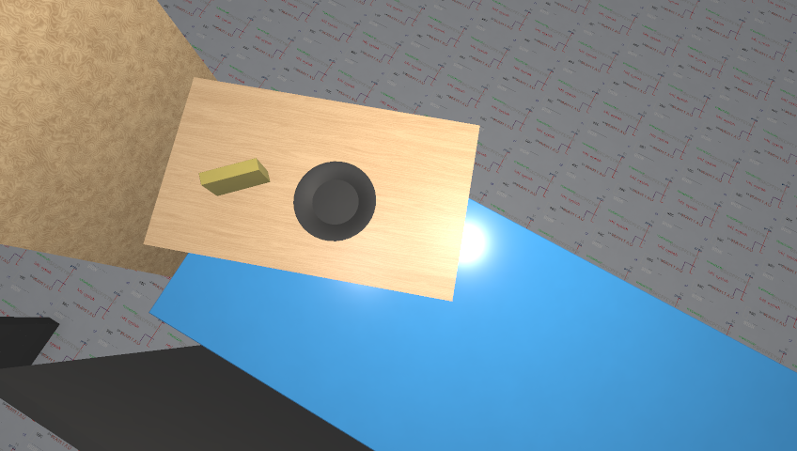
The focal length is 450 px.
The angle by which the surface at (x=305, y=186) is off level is 14°.
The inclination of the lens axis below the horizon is 78°.
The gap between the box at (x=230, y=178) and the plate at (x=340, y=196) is 65 millimetres.
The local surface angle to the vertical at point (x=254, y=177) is 0°.
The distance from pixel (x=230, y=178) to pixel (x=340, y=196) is 233 millimetres.
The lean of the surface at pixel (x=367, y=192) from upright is 77°.
